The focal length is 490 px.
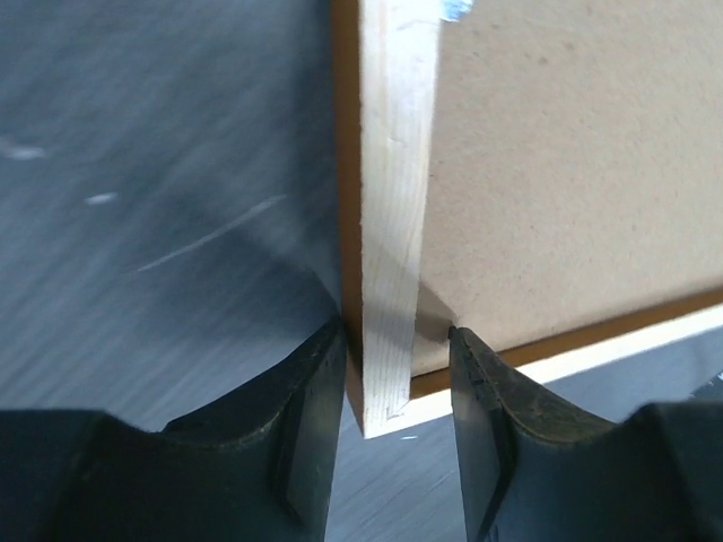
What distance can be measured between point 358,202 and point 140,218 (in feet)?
0.157

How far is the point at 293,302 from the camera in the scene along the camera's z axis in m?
0.138

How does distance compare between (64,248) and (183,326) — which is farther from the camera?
(183,326)

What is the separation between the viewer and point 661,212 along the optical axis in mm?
157

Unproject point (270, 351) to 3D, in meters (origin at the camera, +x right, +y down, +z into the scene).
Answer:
(-0.027, 0.024, 0.147)

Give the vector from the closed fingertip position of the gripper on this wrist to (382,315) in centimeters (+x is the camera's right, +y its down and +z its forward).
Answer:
(-0.5, -0.7, -1.4)

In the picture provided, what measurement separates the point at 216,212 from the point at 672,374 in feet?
0.850

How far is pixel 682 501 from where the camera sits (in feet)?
0.098

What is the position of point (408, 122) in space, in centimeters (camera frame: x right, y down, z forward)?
(1.0, -3.3, 10.7)

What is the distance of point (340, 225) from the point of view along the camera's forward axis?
0.413 feet

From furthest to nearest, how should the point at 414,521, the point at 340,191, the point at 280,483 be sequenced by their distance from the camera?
the point at 414,521, the point at 340,191, the point at 280,483

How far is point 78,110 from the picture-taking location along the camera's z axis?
9.4 cm

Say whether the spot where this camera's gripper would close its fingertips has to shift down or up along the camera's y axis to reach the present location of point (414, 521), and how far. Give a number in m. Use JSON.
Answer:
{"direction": "down", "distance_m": 0.115}

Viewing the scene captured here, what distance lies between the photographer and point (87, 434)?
0.115 feet

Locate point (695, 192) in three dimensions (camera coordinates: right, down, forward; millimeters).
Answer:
(114, -27, 156)

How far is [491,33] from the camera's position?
104mm

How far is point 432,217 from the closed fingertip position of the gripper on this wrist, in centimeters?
3.9

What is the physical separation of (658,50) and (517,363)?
0.356 ft

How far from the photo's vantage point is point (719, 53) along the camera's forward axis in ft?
0.413

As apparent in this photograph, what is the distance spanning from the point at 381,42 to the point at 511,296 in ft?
0.312

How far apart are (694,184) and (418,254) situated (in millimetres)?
103

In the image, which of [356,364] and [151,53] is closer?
[151,53]

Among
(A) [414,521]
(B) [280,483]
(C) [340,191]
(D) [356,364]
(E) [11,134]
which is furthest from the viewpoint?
(A) [414,521]

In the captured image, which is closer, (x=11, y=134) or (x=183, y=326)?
(x=11, y=134)

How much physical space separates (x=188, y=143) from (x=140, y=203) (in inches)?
0.67

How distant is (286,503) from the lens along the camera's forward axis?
7.5cm

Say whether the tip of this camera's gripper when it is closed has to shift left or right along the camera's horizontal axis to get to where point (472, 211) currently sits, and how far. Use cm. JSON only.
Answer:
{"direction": "right", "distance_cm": 2.0}
